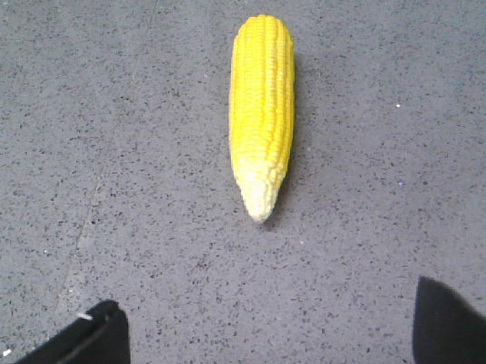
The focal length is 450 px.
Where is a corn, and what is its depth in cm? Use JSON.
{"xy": [263, 53], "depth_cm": 33.5}
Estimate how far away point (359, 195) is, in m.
0.318
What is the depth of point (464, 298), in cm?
27.3
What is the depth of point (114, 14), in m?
0.445
